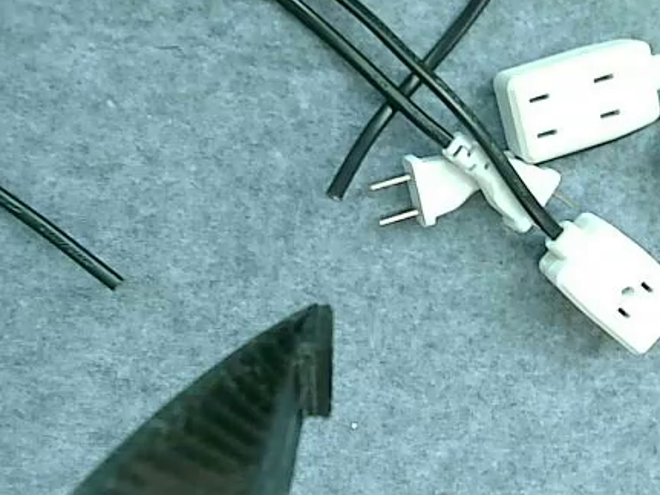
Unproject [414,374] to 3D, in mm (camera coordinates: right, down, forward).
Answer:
(32, 48, 261)

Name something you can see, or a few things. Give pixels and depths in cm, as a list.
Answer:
- triple outlet block (584, 101): 21.5 cm
- loose plug (437, 187): 23.2 cm
- single socket (616, 284): 23.0 cm

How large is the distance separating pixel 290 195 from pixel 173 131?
0.144 ft

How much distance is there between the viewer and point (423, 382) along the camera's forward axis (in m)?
0.263

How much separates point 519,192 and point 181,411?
153mm

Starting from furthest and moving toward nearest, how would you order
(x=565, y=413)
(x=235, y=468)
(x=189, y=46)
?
(x=565, y=413) → (x=189, y=46) → (x=235, y=468)

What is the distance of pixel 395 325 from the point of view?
0.256 metres

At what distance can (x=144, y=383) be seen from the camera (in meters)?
0.258

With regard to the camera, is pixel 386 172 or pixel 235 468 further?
pixel 386 172

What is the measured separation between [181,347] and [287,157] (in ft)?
0.257

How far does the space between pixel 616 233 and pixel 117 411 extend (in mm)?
186

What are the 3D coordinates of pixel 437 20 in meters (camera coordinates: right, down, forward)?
(0.036, -0.076, 0.225)

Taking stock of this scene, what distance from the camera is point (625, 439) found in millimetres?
273

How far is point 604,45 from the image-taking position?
21.9cm

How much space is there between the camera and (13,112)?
229 mm

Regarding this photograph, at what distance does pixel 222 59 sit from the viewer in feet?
0.743

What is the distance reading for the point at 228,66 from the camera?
22.7 cm

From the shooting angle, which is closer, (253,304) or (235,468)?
(235,468)
